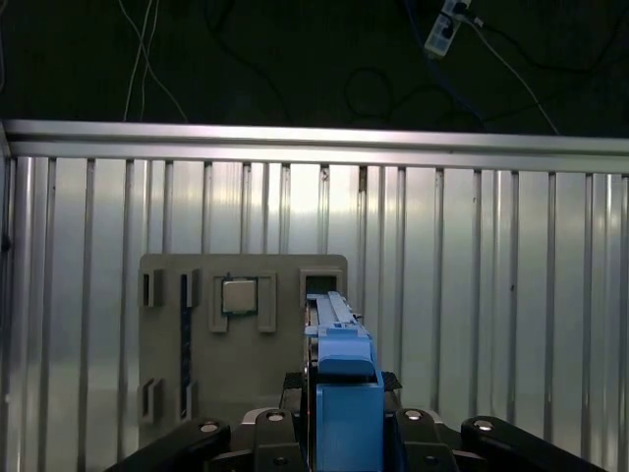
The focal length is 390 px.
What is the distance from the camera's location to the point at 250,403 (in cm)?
38.8

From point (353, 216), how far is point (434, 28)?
44.03 inches

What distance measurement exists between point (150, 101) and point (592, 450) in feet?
4.350

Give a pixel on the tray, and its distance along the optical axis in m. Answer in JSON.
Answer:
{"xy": [246, 374], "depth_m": 0.388}

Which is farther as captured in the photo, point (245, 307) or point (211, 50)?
point (211, 50)

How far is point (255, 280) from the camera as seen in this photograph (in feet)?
1.259

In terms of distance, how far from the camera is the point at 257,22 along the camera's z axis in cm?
123.1

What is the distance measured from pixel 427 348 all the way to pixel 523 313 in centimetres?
10.9

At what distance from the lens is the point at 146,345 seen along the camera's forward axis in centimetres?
38.7

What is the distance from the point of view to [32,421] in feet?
1.285

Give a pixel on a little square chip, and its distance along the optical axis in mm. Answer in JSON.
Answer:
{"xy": [238, 295], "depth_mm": 380}

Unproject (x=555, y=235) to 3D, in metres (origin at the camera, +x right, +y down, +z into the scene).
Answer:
(0.258, -0.005, 0.409)

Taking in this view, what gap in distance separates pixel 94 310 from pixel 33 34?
1295 mm

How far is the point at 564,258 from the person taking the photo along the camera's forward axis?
16.07 inches

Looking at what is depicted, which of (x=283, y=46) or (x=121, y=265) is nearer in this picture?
(x=121, y=265)

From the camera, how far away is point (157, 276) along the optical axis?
374 mm

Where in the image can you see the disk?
(334, 320)

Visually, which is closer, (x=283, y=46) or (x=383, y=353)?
(x=383, y=353)

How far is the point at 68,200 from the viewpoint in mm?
396

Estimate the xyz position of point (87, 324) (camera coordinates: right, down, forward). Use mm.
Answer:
(-230, 87, 396)
